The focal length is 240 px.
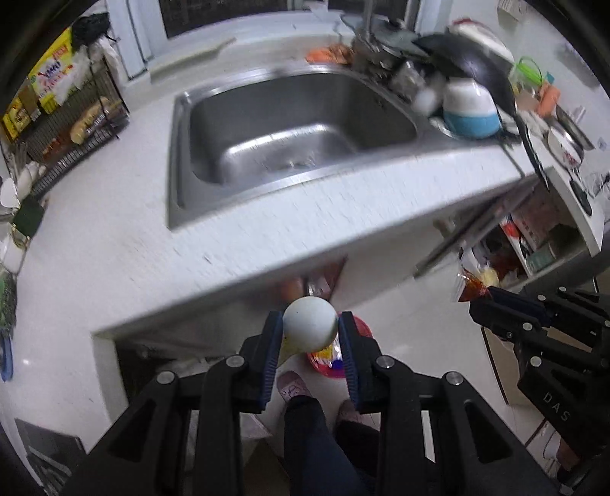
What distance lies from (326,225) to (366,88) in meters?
0.398

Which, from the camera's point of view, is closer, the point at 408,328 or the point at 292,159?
the point at 292,159

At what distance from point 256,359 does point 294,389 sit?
0.809 meters

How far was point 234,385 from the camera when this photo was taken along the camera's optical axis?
0.069 m

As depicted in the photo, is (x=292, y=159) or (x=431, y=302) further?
(x=431, y=302)

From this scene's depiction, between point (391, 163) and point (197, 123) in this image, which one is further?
point (197, 123)

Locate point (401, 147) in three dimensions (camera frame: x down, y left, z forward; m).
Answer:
(-0.159, -0.137, 0.294)

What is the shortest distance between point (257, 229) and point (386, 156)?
197 millimetres

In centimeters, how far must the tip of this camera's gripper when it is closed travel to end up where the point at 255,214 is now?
14.3

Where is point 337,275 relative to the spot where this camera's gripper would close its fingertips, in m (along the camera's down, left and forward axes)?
(0.002, -0.057, 0.311)

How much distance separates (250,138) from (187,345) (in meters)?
0.522

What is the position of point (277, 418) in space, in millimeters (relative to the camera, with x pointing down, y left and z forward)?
(643, 121, 753)

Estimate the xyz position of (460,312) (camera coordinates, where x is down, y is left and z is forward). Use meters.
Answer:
(0.275, -0.743, 0.933)

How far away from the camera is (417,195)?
255mm

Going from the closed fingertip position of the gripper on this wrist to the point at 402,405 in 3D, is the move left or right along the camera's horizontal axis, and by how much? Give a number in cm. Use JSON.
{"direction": "right", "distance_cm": 2.9}

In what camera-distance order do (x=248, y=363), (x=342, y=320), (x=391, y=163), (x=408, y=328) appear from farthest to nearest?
(x=408, y=328) > (x=391, y=163) > (x=342, y=320) > (x=248, y=363)

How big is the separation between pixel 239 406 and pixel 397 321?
97.6cm

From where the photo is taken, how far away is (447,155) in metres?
0.296

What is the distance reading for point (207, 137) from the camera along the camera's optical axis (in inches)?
17.38

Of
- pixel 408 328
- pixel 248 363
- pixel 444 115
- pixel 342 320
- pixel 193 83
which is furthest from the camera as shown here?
pixel 408 328

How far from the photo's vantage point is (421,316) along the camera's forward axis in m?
0.931

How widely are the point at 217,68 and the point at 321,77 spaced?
0.262 metres

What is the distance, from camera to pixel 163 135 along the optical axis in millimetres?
313

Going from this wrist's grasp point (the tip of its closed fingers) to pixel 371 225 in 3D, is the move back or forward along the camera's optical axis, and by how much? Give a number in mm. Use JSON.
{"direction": "forward", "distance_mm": 104}

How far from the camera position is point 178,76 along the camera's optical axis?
0.374m

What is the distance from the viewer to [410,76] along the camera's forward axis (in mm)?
356

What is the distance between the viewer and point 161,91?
1.259 ft
